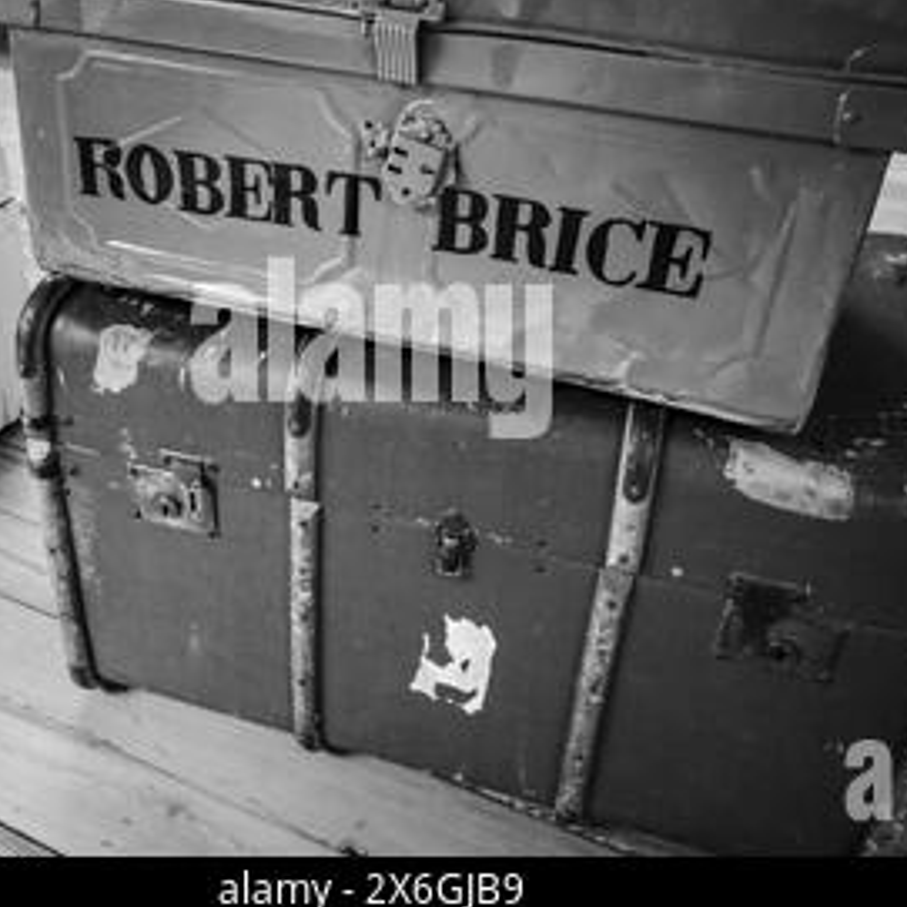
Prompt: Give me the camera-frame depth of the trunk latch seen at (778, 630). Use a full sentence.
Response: From where the picture was taken, the trunk latch seen at (778, 630) is about 1.182m away.

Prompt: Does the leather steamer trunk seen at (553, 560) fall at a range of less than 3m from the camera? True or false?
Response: true

